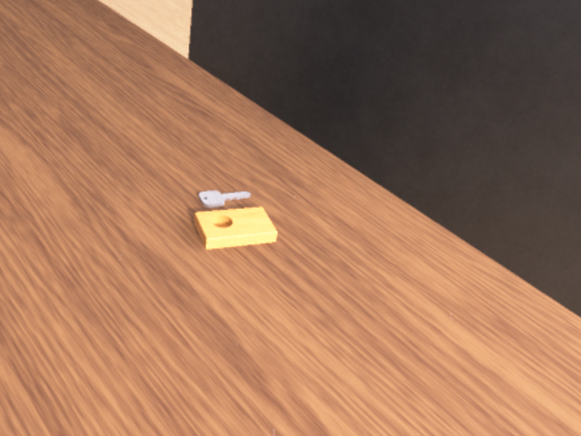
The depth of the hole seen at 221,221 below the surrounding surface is 8 mm.
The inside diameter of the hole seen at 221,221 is 18 mm.
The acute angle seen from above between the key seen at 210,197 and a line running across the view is 26°.
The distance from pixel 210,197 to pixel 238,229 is 58 mm.
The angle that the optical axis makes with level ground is 34°.
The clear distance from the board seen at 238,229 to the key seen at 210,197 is 19 mm.
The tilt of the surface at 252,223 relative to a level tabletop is 0°.
